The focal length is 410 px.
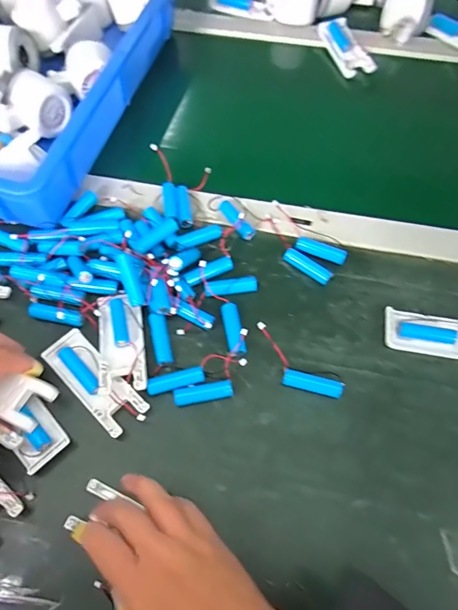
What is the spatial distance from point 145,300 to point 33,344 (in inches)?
4.69

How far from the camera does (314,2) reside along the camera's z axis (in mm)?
607

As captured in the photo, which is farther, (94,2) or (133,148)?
(133,148)

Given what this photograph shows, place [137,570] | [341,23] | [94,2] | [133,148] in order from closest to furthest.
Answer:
1. [137,570]
2. [94,2]
3. [341,23]
4. [133,148]

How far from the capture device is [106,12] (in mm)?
577

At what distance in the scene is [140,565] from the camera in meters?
0.24

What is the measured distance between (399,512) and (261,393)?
142 millimetres

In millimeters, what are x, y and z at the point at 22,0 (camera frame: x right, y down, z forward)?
(-260, -380, 531)

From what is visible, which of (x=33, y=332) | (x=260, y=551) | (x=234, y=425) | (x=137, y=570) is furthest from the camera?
(x=33, y=332)

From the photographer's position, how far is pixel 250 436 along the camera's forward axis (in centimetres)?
34.3

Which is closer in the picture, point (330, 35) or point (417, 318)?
point (417, 318)

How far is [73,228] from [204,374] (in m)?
0.21

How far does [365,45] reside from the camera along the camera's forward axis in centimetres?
61.4

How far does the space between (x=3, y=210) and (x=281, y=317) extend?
298mm

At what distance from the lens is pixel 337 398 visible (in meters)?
0.36

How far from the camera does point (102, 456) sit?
0.33 m

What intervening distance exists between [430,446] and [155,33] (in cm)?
56.9

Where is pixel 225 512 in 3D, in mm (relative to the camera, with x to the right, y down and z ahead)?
(-3, 167, 315)

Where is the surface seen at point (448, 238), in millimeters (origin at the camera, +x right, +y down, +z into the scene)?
(233, -69, 448)

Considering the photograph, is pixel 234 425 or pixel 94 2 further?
pixel 94 2

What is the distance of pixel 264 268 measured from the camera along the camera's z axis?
426 mm

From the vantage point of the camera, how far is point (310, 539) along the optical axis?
295mm

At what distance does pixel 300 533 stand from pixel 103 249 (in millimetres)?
316
